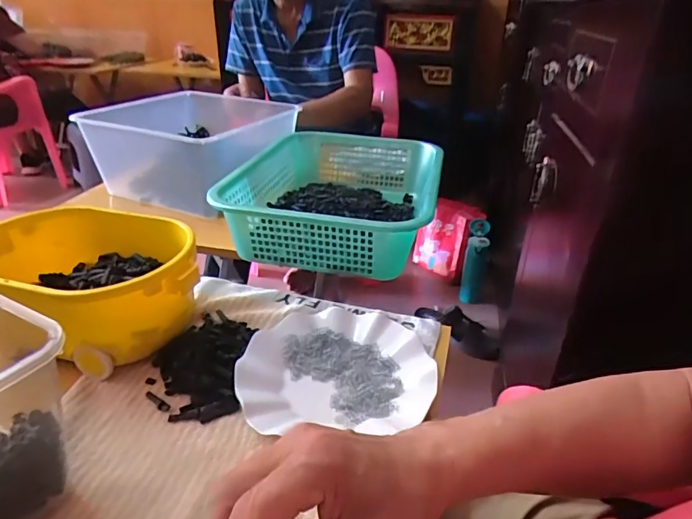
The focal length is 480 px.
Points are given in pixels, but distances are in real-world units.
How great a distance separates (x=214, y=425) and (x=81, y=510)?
4.36 inches

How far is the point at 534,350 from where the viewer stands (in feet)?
4.329

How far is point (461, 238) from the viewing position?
153.2cm

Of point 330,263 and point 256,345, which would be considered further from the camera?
point 330,263

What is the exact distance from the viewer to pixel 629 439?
1.031ft

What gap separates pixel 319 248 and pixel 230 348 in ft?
0.648

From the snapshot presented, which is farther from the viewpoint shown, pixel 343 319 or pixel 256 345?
pixel 343 319

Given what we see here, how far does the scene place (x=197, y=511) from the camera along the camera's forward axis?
34.6cm

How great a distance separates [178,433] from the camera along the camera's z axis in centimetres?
40.8

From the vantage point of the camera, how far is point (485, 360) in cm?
127.1

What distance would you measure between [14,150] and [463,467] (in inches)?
108.02

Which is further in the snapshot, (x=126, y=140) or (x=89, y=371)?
(x=126, y=140)

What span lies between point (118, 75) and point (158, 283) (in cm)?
252.1

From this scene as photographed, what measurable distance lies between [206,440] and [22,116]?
223.4cm

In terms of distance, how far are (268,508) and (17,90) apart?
7.623 feet

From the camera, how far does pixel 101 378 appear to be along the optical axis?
1.510 ft

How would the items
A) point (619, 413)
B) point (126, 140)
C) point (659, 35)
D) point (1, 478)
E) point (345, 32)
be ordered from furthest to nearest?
1. point (345, 32)
2. point (126, 140)
3. point (659, 35)
4. point (619, 413)
5. point (1, 478)

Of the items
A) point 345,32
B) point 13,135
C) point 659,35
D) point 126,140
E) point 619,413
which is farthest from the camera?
point 13,135

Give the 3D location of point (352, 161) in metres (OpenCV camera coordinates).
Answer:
(0.013, -0.190, 0.920)

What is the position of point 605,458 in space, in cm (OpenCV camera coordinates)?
(16.8, 12.9, 30.9)

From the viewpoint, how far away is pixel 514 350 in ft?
4.307

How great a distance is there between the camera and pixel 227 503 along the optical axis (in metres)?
0.240

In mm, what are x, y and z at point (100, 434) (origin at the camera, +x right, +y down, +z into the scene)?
(-209, 149, 407)
